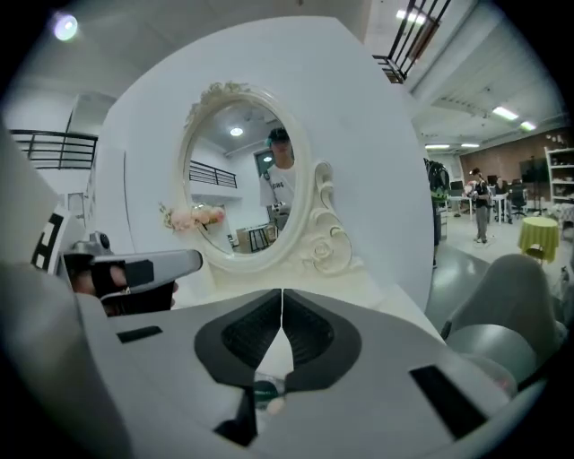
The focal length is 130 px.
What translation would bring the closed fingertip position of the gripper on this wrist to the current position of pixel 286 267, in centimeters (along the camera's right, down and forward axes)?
(0.8, 7.3, 29.4)

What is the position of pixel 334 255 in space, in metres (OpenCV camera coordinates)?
(0.132, 0.082, 0.357)

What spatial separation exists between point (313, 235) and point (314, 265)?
0.295ft

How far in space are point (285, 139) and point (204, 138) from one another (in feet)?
1.14

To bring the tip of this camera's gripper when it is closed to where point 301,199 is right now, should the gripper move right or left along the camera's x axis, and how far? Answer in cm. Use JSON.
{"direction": "right", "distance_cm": 4.8}

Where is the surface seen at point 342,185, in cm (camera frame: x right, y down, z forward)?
(15.7, -11.5, 35.5)

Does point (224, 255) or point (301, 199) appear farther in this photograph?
point (224, 255)

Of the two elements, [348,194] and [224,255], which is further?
[224,255]

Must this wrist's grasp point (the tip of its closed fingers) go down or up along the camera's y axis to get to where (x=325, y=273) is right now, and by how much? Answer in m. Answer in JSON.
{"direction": "down", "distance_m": 0.086}

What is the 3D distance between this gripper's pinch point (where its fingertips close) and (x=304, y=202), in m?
0.28

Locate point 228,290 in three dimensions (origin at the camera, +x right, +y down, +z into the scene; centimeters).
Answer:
(-20.1, 22.5, 42.2)

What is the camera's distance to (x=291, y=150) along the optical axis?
36.5 cm

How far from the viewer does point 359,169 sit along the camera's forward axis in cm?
34.2

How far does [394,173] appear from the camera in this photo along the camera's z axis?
324mm

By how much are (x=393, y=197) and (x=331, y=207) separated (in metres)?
0.20

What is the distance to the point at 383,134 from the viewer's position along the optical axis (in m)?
0.31

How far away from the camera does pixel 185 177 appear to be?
1.514ft

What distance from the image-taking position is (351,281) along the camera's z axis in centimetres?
33.0

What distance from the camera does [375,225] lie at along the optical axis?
352mm

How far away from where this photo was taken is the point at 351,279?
34.2cm

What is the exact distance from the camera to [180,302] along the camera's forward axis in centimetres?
36.5

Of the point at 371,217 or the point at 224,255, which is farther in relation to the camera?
the point at 224,255

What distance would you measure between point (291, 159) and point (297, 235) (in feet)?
0.73

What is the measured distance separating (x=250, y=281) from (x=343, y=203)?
0.39 m

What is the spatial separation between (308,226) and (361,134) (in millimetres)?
321
